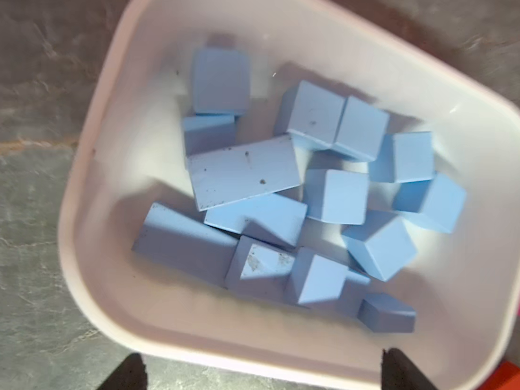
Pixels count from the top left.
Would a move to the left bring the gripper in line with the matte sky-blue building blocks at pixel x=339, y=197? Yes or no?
no
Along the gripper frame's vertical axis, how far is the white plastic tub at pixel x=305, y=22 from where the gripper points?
84 mm up
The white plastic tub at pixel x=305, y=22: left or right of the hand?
right
